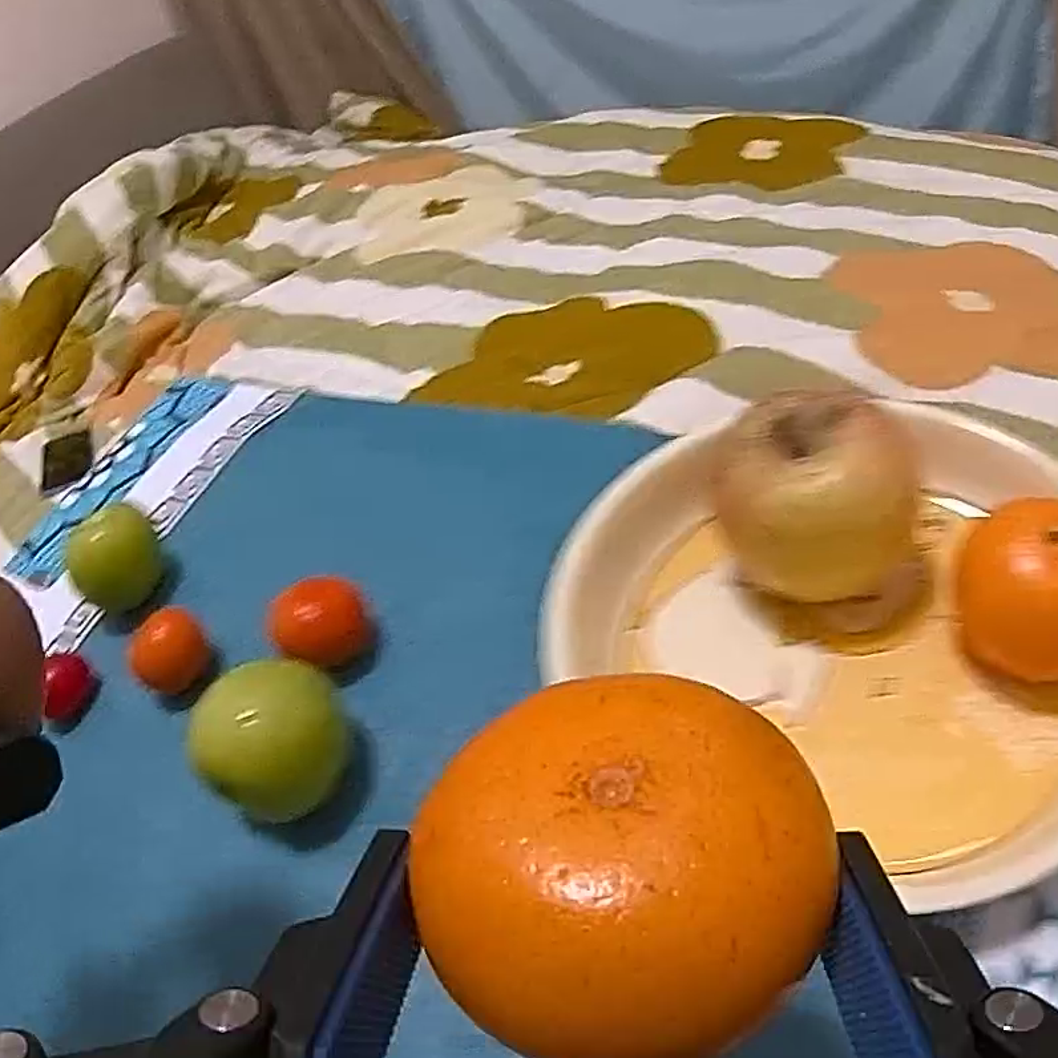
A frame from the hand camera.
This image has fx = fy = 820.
To approach the small orange at column 1037, row 573 from the side facing the large orange at column 624, row 867, do I come in from the left or right, in the camera view?
[a] right [b] left
Answer: [b]
An instruction says 'move ___ from the smaller green apple at column 269, row 742 to reach the small orange at column 1037, row 573' in the camera's view. Which word would make it wrong, left or right?
[a] left [b] right
Answer: [a]
Which direction, left or right, is a sideways-moving arm going if it passes over the smaller green apple at column 269, row 742 before the large orange at column 624, row 867?
[a] right [b] left
Answer: [a]
Compared with the smaller green apple at column 269, row 742, does the large orange at column 624, row 867 need the focus ring turned more toward infinity?
[a] yes [b] no
Answer: [b]
First claim: the large orange at column 624, row 867 is not nearer the camera than the smaller green apple at column 269, row 742. Second claim: the smaller green apple at column 269, row 742 is not nearer the camera than the large orange at column 624, row 867. Which is accurate, the first claim or the second claim?
[a] the first claim [b] the second claim
Answer: [b]
